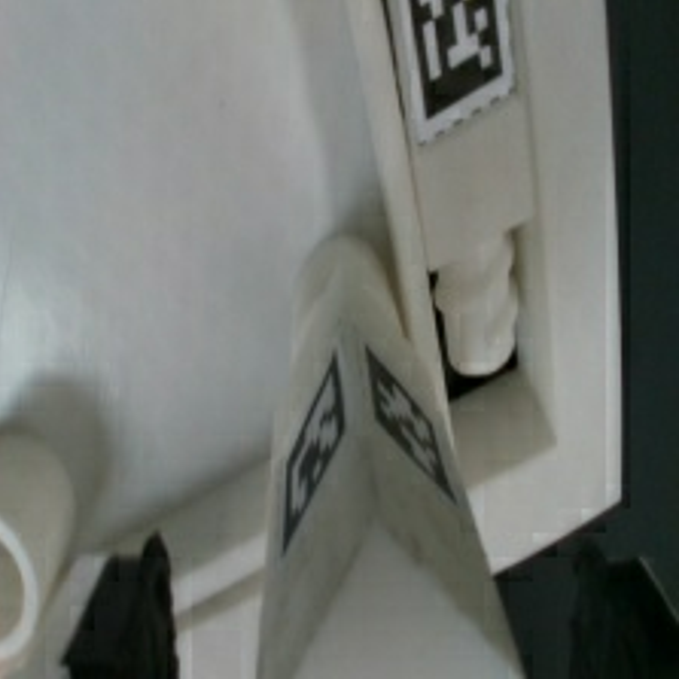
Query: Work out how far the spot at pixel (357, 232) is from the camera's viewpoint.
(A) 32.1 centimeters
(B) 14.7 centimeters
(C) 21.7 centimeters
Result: B
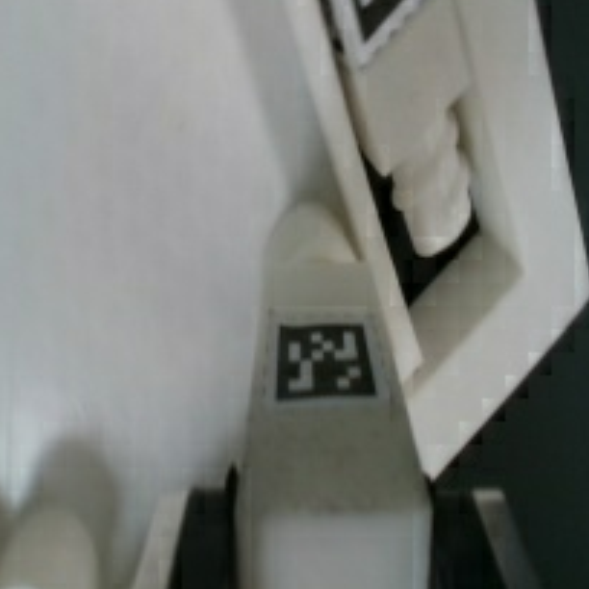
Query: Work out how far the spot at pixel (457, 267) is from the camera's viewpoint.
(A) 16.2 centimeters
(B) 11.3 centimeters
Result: A
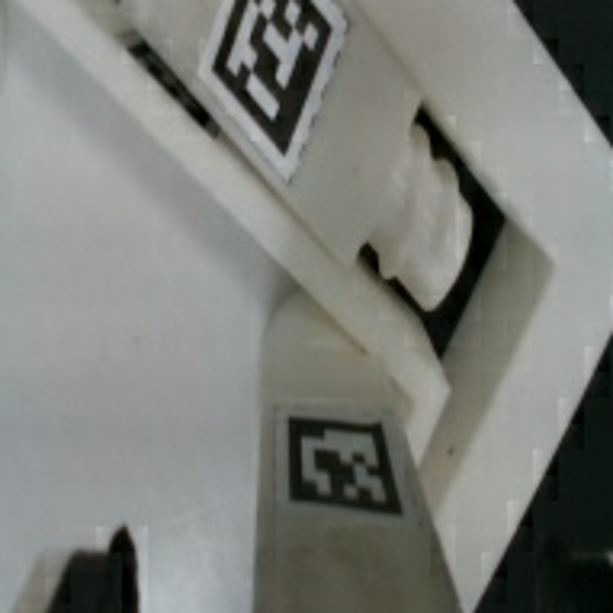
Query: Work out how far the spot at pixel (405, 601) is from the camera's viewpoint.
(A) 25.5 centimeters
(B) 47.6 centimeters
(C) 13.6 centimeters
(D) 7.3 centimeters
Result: D
